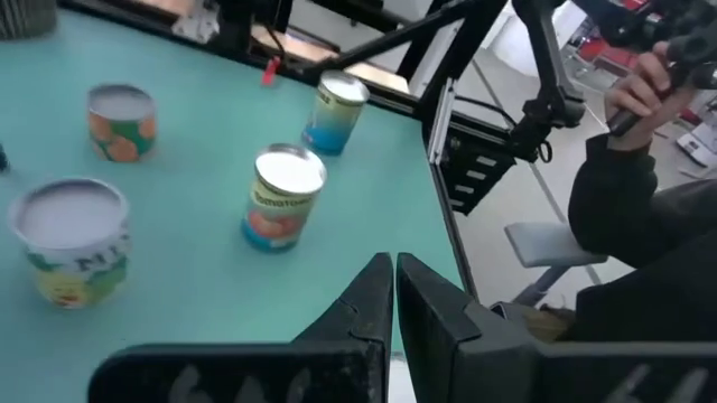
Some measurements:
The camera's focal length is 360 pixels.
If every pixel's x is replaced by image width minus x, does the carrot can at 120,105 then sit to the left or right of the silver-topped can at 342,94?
Right

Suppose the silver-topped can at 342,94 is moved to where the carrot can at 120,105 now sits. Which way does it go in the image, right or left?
Left

